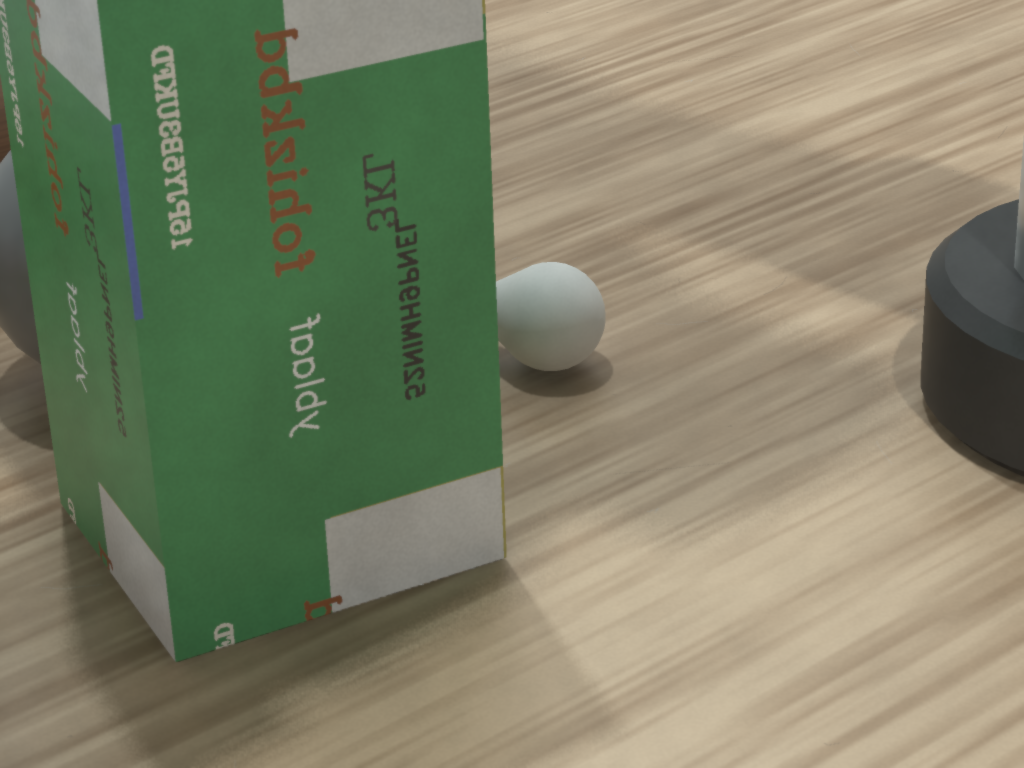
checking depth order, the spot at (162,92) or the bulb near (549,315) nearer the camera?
the spot at (162,92)
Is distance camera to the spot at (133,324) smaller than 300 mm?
no
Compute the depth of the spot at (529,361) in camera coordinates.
around 587 mm
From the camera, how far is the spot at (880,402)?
around 578 mm
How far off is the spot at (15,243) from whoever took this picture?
around 560 mm
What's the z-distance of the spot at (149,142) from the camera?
around 442 mm
